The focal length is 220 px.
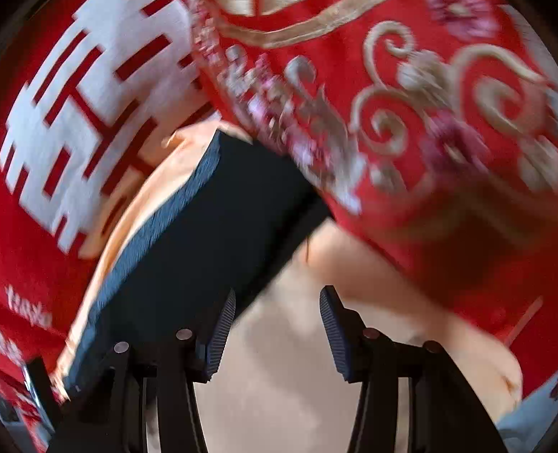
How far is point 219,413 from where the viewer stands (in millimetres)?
158

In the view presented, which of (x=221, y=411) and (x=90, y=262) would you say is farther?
(x=90, y=262)

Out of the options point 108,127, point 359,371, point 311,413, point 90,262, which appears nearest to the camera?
point 359,371

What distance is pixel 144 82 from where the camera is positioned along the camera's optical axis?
0.182m

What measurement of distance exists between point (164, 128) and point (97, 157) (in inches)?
3.83

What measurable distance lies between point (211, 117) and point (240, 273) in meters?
0.218

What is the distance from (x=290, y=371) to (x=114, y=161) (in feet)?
1.008

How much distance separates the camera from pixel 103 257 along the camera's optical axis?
10.35 inches

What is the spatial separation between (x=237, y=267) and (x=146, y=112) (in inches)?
8.60

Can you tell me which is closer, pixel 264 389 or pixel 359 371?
pixel 359 371

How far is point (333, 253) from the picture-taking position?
0.168 meters

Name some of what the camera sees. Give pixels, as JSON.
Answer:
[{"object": "pants", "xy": [210, 235]}]

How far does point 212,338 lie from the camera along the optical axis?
0.250 ft

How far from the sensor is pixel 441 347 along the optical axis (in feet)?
0.204

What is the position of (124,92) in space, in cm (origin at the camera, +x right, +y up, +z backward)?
(-17.6, 15.6, -17.3)

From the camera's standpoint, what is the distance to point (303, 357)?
157mm

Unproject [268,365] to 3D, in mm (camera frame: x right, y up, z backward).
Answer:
(-9, -120, -165)

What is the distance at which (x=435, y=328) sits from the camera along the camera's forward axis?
12.0 centimetres
